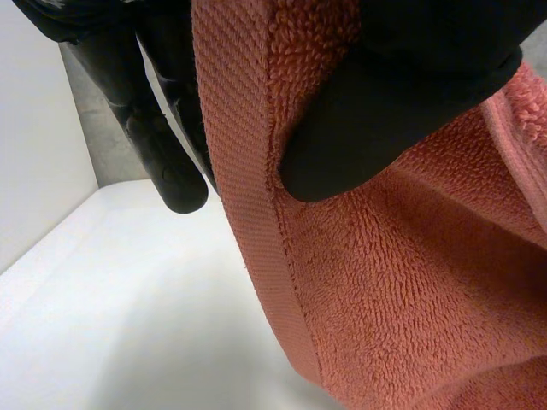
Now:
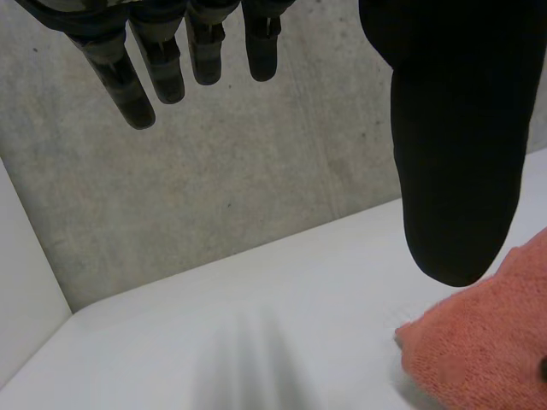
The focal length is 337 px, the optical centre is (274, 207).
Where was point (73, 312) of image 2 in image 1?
[99, 186]
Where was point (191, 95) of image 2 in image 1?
out of view
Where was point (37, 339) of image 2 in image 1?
[69, 202]
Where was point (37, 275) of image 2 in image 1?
[71, 140]
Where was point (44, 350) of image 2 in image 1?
[77, 214]
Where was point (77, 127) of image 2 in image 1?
out of view
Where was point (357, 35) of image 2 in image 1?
out of view
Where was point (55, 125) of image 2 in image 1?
out of view
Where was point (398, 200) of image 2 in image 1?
hidden
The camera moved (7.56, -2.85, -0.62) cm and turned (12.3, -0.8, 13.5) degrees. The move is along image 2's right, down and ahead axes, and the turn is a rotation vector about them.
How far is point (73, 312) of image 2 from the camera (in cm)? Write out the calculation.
In image 1: (99, 186)
Lens distortion: small
Corrected for the turn = (99, 186) rotated by (-12.3, 0.8, -13.5) degrees = (110, 300)
Disparity in x = 110 - 73 = 37 px
Pixels from centre = 110 - 274 = -164 px
Depth = (focal length · move right - pixels from centre · move ahead) / disparity = (337 · 7.56 - (-164) · (-0.62)) / 37 = (2547.72 - 101.68) / 37 = 2446.04 / 37 = 66.1 cm
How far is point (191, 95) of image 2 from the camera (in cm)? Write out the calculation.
In image 1: out of view, so can't triangulate
Depth ≈ 63.2 cm
